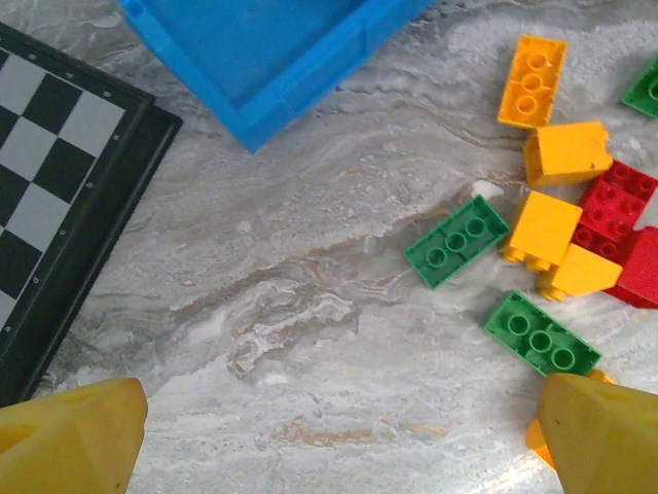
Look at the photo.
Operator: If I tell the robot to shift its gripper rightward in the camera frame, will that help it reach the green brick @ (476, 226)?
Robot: yes
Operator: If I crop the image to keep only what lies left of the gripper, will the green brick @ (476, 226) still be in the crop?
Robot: no
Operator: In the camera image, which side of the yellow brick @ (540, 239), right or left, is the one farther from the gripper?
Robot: right
